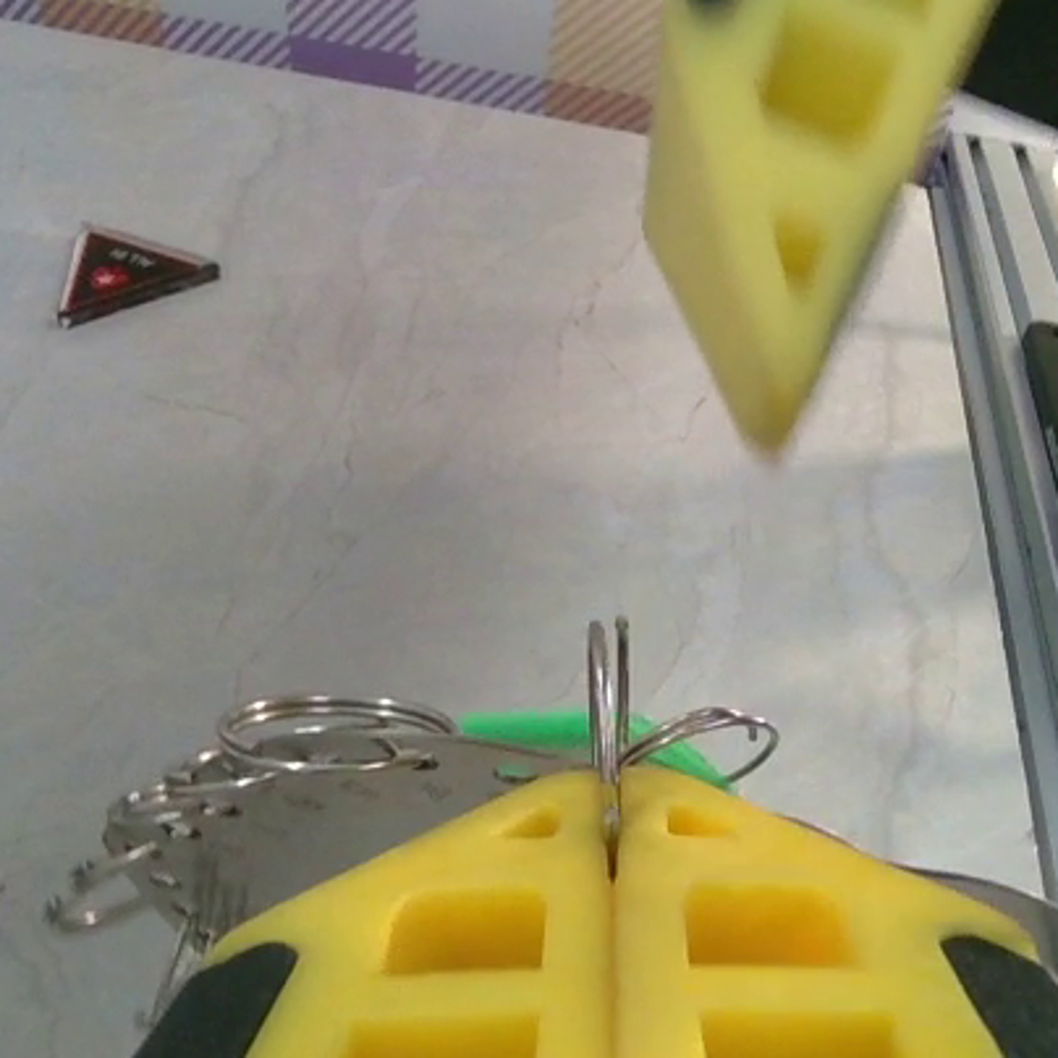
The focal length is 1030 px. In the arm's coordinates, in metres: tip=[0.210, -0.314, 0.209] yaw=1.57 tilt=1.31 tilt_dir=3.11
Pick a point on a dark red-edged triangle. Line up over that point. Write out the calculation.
Dark red-edged triangle: at (116, 271)
Where the gripper would land: below the image
Offset right in the image ≈ -0.194 m
Offset up in the image ≈ 0.336 m
Image right, in the arm's axes = (cos(yaw), sin(yaw)) = (cos(1.57), sin(1.57)) = (0.001, 1.000)
Image up, in the arm's axes = (-sin(yaw), cos(yaw)) = (-1.000, 0.001)
Move = offset right × image right + offset up × image up = -0.194 × (0.001, 1.000) + 0.336 × (-1.000, 0.001) = (-0.336, -0.194) m
Goal = tip + move = (0.210, -0.314) + (-0.336, -0.194) = (-0.126, -0.508) m
Length of the move = √((-0.336)² + (-0.194)²) = 0.388 m
Lined up already (within 0.02 m)? 0.388 ≥ 0.02, so no
